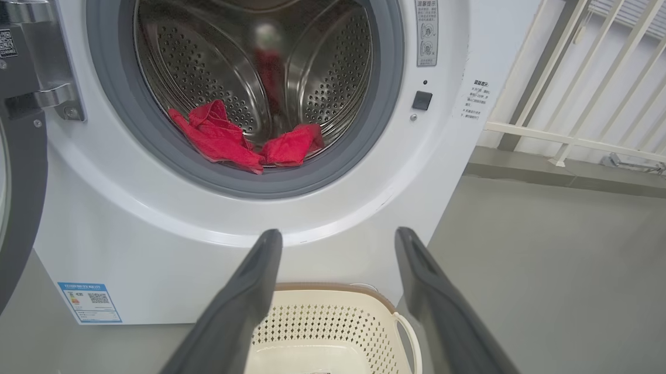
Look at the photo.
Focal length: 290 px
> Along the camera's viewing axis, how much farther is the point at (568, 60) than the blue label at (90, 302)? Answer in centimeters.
84.8 cm
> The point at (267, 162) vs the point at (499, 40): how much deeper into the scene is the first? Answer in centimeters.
12.4 cm
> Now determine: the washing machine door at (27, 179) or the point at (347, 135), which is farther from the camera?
The point at (347, 135)
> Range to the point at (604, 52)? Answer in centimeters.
123.8 cm
